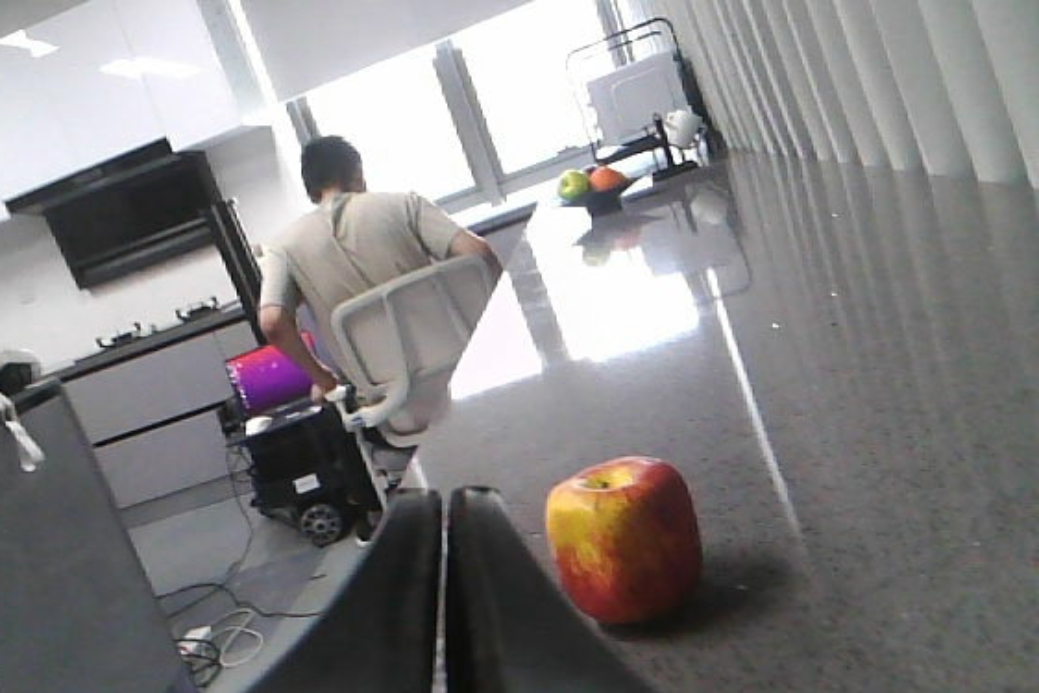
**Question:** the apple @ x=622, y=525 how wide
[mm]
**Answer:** Close to 67 millimetres.

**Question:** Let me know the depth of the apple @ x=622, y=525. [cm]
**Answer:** That's 39.5 centimetres.

